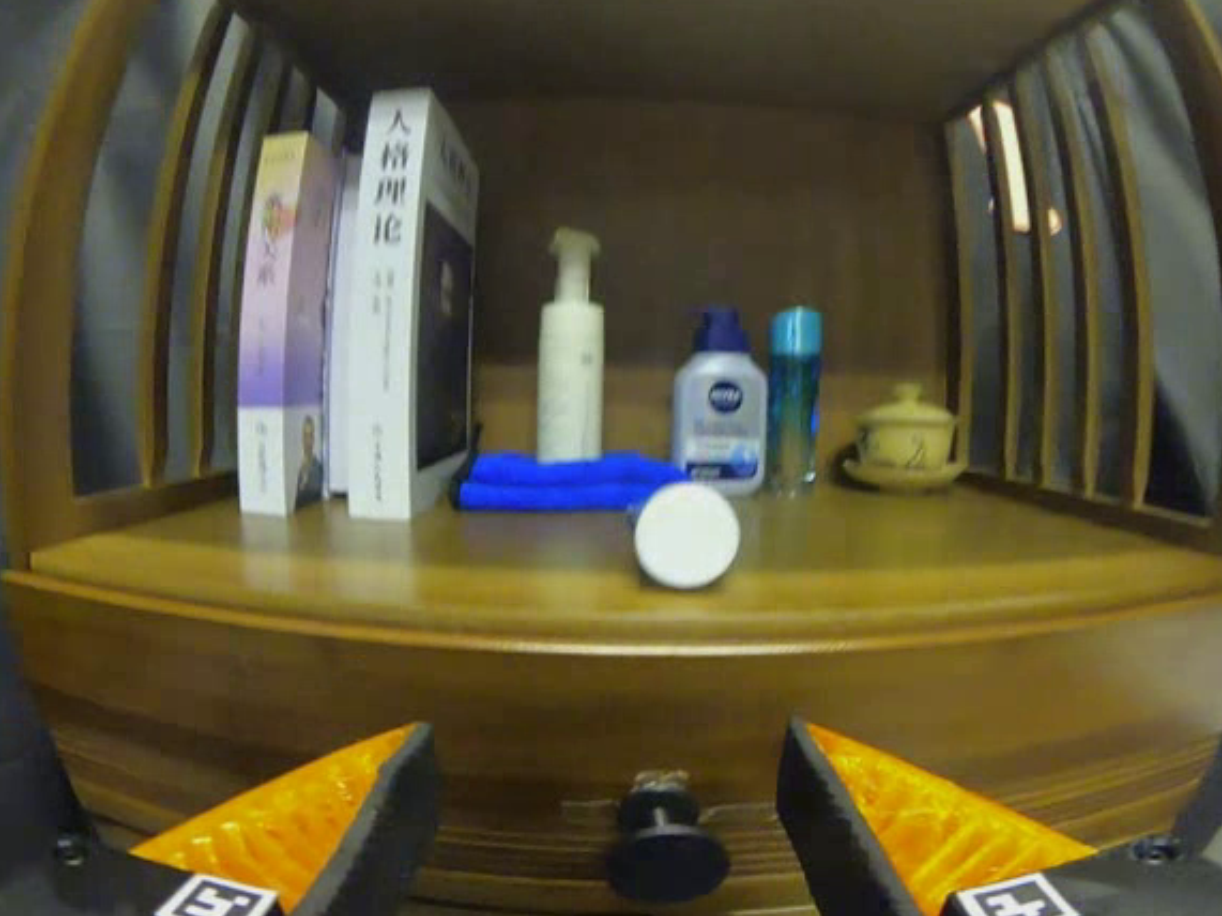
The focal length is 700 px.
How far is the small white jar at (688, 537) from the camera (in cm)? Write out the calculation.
True span ≈ 3.8 cm
Edge pixels: (632, 537), (741, 537)
Span in pixels = 741 - 632 = 109 px
Depth = focal length · true span / span in pixels = 700 · 3.8 / 109 = 24.4 cm
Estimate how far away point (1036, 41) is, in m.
0.330
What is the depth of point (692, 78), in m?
0.475
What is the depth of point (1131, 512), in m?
0.313
